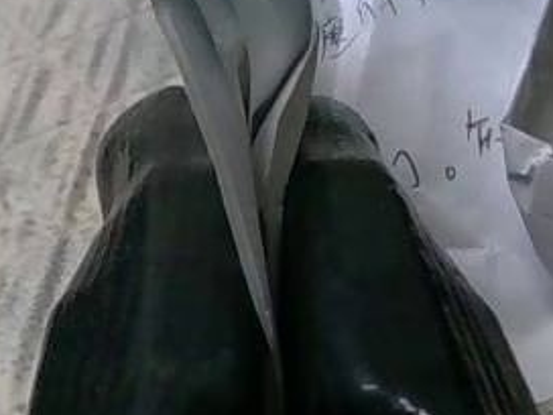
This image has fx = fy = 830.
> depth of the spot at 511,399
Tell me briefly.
Estimated at 2.6 in.
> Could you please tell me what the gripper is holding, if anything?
A thin, folded, greyish-white sheet
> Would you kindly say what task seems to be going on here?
The gripper seems to be picking up or moving a thin, folded sheet.
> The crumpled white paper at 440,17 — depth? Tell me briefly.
Roughly 4.5 in from the viewpoint.
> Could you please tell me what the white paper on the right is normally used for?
Writing or printing on
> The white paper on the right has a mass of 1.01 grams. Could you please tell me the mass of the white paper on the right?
The white paper on the right has a mass of 1.01 grams.
